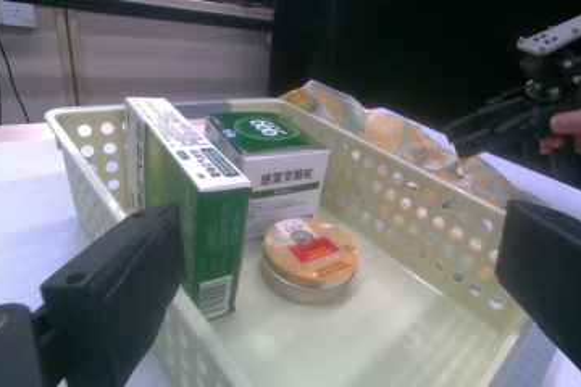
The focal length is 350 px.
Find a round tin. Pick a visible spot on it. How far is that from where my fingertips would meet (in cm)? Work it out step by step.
Where the fingertips would meet: at (336, 217), depth ≈ 11.4 cm
Round tin: at (310, 260), depth ≈ 24.4 cm
Ahead = object depth - fingertip depth = 24.4 - 11.4 = 13.0 cm
Right of the fingertips ≈ -0.7 cm
Down from the fingertips ≈ 3.9 cm
Distance = sqrt(ahead^2 + right^2 + down^2) = sqrt(13.0^2 + (-0.7)^2 + 3.9^2) = 13.6 cm
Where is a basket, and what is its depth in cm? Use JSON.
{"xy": [423, 326], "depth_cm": 24.3}
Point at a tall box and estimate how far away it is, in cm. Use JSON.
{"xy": [179, 171], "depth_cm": 18.2}
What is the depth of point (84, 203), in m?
0.23
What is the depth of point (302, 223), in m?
0.28
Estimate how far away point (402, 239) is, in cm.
29.1
